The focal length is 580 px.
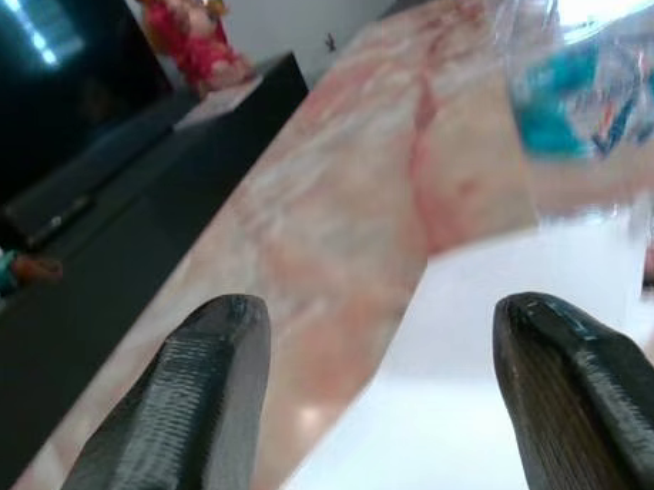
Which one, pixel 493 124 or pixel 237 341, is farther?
pixel 493 124

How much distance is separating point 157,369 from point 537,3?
169 millimetres

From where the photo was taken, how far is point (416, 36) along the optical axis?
671 mm

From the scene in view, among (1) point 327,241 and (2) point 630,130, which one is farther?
(1) point 327,241

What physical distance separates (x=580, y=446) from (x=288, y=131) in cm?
49.5

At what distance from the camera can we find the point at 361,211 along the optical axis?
336 mm

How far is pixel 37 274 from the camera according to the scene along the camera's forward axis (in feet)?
3.031

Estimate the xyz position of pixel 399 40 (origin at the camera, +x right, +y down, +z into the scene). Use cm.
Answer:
(8.5, -23.9, 68.5)

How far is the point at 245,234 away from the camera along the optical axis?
1.240ft

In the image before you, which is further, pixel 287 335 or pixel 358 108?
pixel 358 108

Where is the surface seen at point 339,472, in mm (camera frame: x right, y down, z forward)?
(4, 65, 162)

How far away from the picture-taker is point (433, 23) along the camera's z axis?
69.6 cm

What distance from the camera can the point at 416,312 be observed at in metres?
0.208

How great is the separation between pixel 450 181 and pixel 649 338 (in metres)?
0.196

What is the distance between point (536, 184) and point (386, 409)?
0.318ft

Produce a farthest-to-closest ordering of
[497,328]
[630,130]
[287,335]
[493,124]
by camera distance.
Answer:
[493,124], [287,335], [630,130], [497,328]

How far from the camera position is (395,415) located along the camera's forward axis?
0.172 m

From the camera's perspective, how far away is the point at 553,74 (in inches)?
7.29

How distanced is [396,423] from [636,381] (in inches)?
4.38

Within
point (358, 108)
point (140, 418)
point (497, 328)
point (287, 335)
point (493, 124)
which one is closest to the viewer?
point (140, 418)

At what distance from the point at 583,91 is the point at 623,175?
34 mm

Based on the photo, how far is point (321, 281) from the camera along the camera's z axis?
285 millimetres

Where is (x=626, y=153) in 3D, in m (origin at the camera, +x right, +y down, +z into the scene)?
(0.100, -0.031, 0.191)
